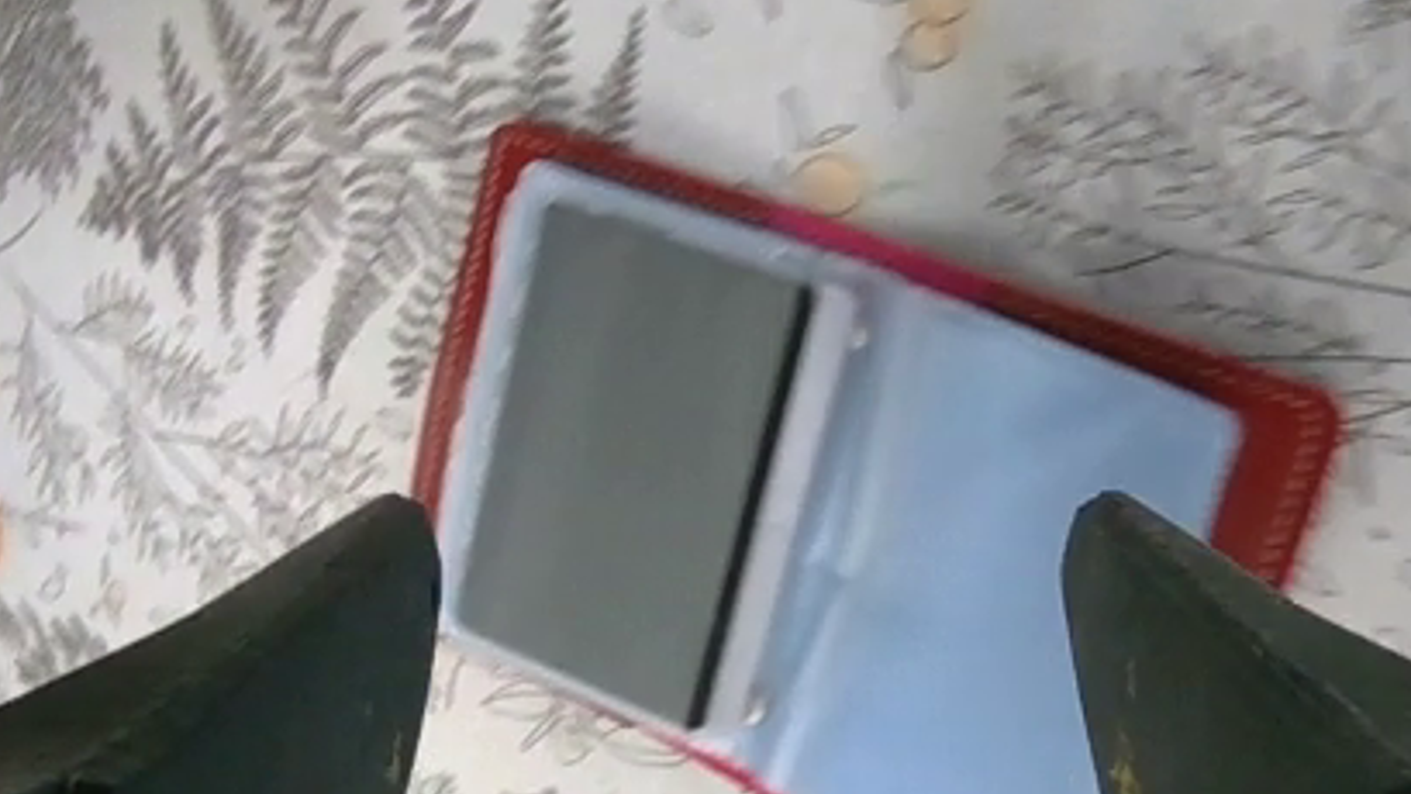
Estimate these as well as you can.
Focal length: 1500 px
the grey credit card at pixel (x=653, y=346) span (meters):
0.084
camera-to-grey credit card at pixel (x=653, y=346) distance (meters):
0.263
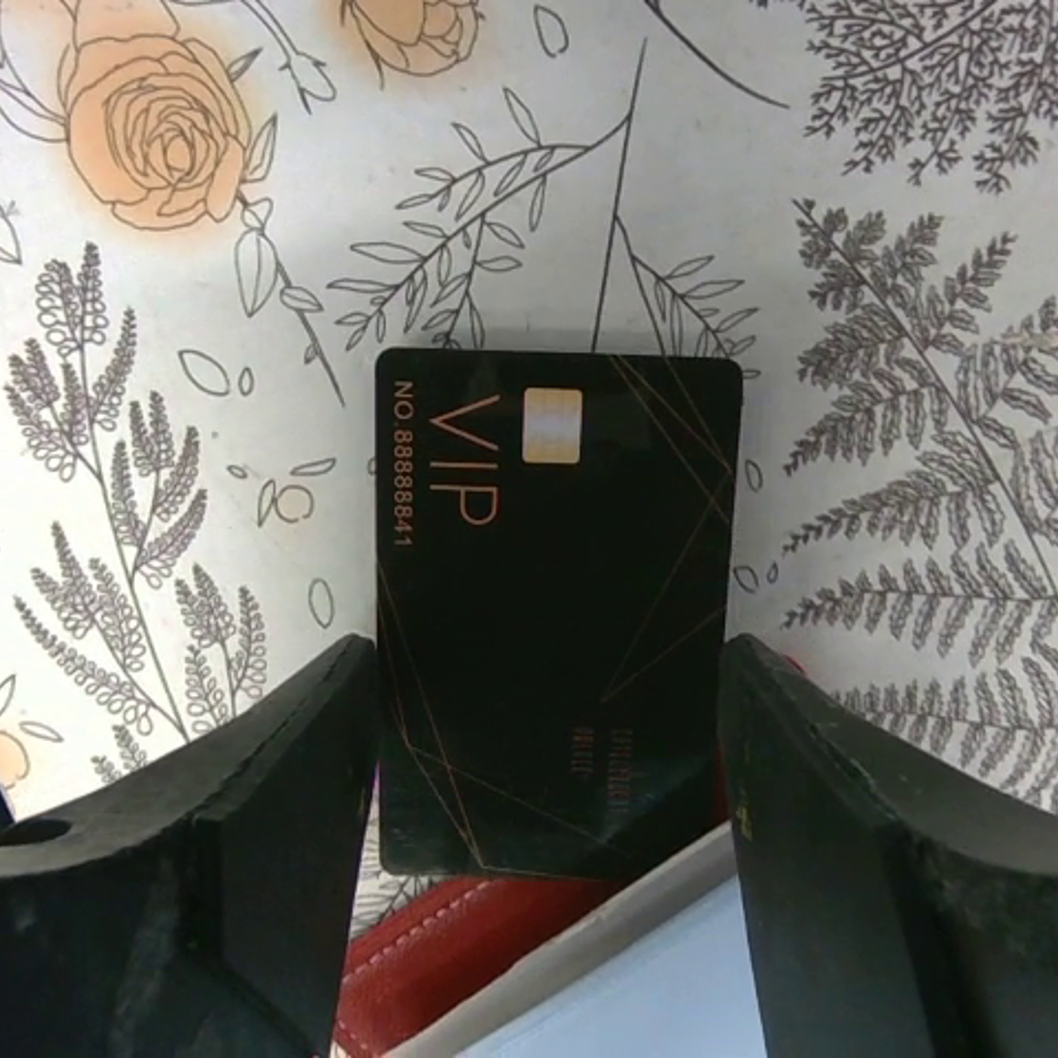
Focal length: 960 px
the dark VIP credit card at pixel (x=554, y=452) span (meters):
0.083
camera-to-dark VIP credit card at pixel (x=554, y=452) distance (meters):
0.141
